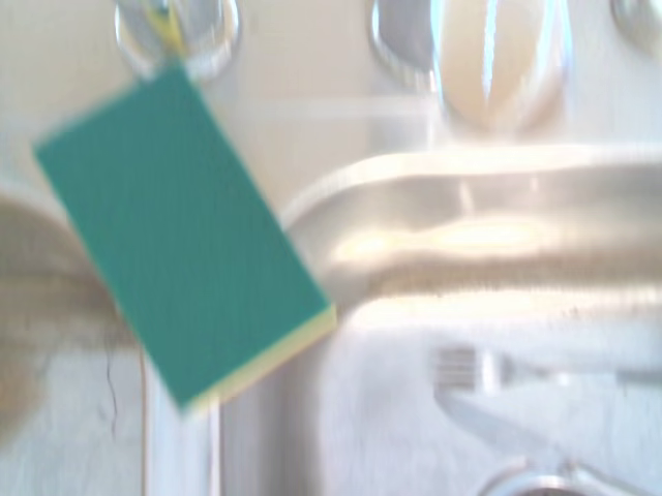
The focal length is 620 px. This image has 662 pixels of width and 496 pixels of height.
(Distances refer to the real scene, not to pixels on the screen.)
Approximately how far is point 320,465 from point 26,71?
33.5 centimetres

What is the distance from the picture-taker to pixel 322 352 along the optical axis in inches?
16.15

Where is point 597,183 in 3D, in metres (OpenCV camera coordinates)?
(0.169, -0.045, 0.410)

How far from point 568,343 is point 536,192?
4.04 inches

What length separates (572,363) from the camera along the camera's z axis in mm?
413

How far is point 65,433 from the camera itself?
0.400 meters

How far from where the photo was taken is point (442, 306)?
0.416 m

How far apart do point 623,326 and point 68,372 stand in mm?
366

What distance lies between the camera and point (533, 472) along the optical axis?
0.402 m

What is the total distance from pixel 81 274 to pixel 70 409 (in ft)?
0.287

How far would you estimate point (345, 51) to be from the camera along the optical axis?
1.445 ft

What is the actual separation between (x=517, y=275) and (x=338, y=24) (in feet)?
0.708

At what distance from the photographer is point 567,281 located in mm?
420

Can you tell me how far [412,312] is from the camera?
41.5 cm

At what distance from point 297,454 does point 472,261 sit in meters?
0.171

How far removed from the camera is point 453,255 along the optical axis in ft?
1.373

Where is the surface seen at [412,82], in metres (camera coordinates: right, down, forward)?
(0.051, -0.119, 0.437)

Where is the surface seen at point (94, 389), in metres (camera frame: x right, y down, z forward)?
(-0.158, 0.089, 0.404)
